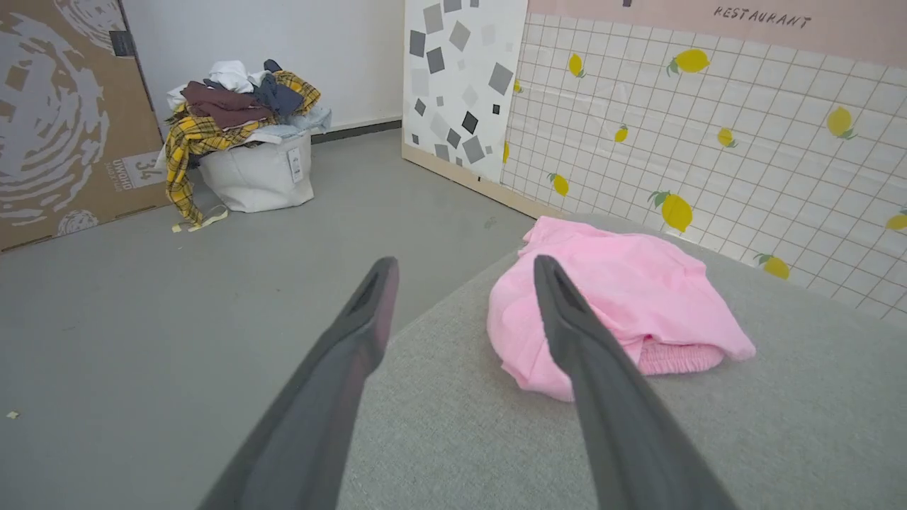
What's the overall length of the white bag? Use a full sentence. Answer: The span of the white bag along its longest direction is 0.325m.
Which one is closer up, the pink garment or the white bag? Use a full sentence. Answer: In the depth comparison of the pink garment and the white bag, the closer one is the pink garment.
